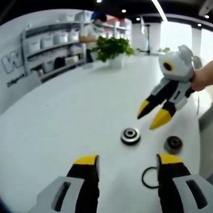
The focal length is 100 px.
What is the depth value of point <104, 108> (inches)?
13.0
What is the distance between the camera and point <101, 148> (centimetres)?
20.7
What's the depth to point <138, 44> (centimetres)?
413.7
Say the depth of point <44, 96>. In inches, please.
21.2
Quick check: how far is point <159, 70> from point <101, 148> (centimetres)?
72.7
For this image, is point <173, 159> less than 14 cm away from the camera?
Yep
